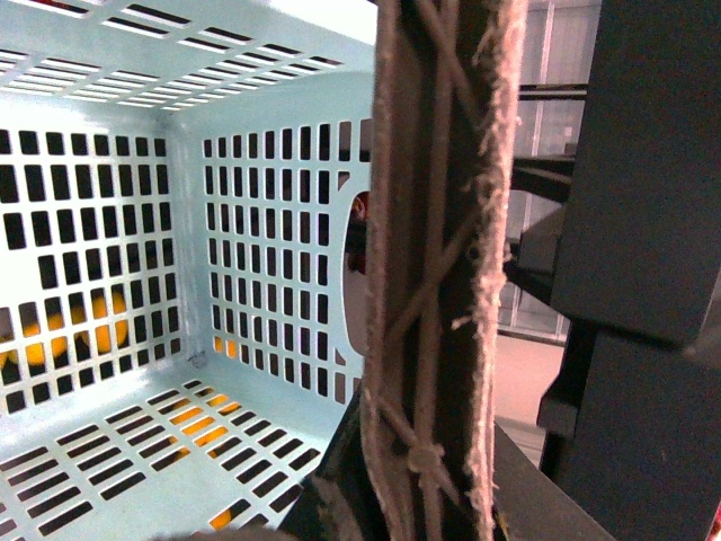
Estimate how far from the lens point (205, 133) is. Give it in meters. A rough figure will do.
about 0.33m
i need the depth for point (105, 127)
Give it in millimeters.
about 295mm
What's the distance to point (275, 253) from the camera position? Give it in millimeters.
about 325mm
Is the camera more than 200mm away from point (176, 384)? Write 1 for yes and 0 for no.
1
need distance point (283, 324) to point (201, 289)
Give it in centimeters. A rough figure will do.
about 9cm
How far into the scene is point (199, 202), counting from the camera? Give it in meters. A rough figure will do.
about 0.35m
